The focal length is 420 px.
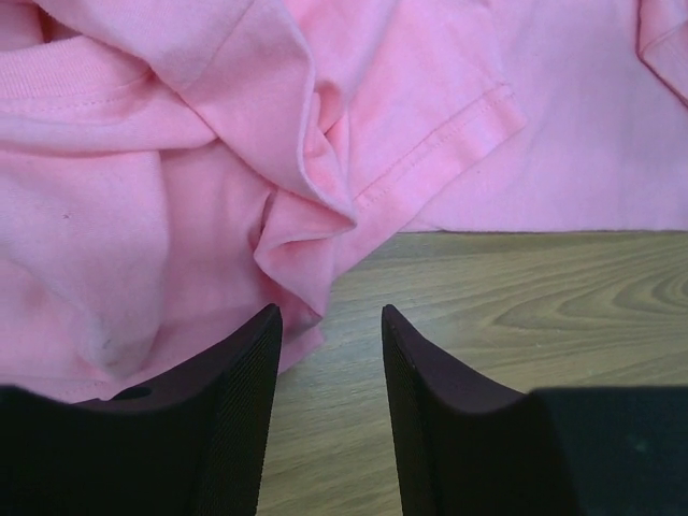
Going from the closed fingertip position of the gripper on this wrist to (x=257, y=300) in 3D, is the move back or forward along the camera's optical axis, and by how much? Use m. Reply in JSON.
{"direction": "forward", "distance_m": 0.021}

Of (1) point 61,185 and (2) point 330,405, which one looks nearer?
(1) point 61,185

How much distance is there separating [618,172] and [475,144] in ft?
0.346

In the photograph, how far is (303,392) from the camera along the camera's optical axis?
185 millimetres

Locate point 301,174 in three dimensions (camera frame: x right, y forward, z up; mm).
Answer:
(-15, 136, 29)

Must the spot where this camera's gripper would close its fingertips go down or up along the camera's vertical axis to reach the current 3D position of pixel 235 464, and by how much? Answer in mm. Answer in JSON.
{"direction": "down", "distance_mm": 29}

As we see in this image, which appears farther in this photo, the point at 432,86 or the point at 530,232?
the point at 530,232

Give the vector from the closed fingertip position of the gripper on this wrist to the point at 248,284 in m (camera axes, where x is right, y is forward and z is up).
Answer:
(-0.034, 0.020, 0.008)

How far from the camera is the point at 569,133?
23.0 centimetres

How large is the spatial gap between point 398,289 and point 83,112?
0.139 m

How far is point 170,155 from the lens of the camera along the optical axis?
0.155 m

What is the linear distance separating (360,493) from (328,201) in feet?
0.467

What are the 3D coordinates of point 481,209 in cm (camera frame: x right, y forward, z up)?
(6.7, 21.2, 2.8)

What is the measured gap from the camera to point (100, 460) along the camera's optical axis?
4.9 centimetres

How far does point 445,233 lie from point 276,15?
123mm

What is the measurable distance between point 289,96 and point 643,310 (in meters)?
0.258

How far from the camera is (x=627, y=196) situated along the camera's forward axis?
0.250 m

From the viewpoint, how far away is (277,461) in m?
0.182

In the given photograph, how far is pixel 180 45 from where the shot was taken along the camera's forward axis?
11.9 centimetres

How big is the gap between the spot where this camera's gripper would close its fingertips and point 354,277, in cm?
4.3

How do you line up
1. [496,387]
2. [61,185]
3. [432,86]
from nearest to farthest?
1. [496,387]
2. [61,185]
3. [432,86]

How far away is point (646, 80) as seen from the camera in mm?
250

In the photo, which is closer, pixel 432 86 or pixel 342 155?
pixel 342 155

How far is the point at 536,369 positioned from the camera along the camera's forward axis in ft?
0.769

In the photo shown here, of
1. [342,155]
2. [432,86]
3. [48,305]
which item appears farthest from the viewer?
[432,86]

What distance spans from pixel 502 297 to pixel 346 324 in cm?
8.9

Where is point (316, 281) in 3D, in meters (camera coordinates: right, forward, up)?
(-0.012, 0.160, -0.006)
